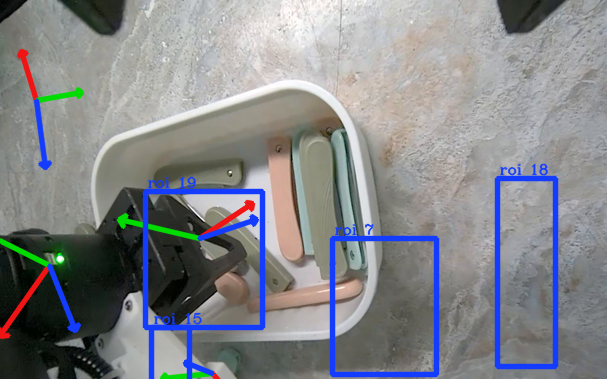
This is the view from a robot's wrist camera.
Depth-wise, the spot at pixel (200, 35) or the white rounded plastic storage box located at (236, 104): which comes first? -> the white rounded plastic storage box located at (236, 104)
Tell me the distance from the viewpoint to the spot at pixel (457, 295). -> roughly 276 millimetres
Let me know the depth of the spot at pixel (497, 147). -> roughly 261 millimetres
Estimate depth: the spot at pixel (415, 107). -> roughly 283 millimetres
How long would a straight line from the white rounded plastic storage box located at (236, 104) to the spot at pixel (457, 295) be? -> roughly 204 millimetres
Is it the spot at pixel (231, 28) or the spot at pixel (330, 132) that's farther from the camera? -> the spot at pixel (231, 28)
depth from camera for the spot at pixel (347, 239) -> roughly 289 millimetres
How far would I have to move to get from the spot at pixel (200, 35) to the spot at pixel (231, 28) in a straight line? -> roughly 33 millimetres
